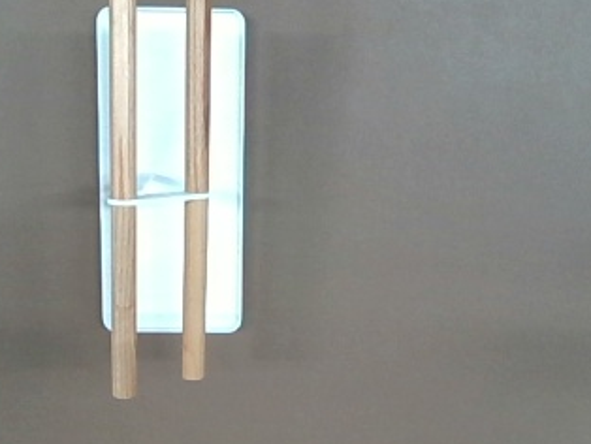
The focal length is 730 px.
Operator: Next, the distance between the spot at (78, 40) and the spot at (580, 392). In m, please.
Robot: 0.479 metres
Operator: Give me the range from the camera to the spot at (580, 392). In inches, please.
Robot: 23.7 inches
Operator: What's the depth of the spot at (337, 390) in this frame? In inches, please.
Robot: 22.9 inches
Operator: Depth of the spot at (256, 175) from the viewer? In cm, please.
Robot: 54.7 centimetres
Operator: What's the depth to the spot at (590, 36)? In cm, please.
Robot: 55.7 centimetres
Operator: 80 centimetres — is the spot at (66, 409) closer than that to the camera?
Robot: Yep
